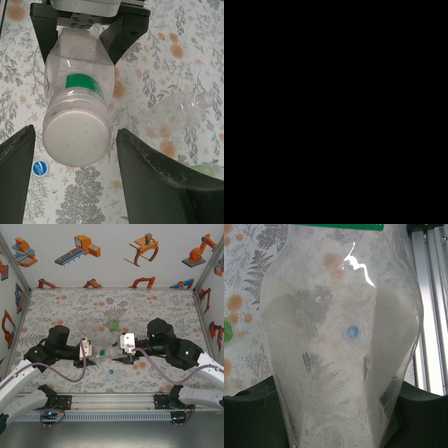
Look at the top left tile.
The blue cap at (40, 168) lies at roughly 43 centimetres from the camera.
The arm's lateral step to align the jaws with the blue cap at (40, 168) is 6 centimetres to the left.
